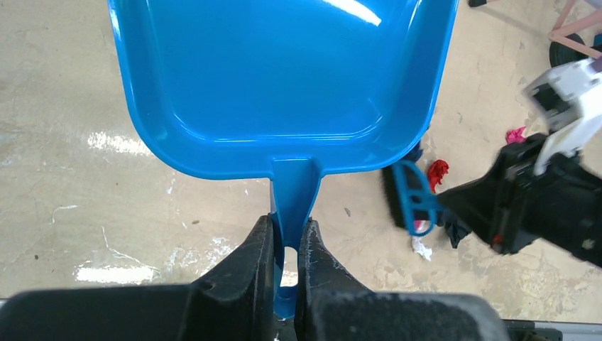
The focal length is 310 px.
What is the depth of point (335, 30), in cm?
12.3
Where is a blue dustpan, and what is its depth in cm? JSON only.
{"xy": [281, 88], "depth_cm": 12.9}
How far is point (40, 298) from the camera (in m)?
0.034
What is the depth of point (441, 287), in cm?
49.4
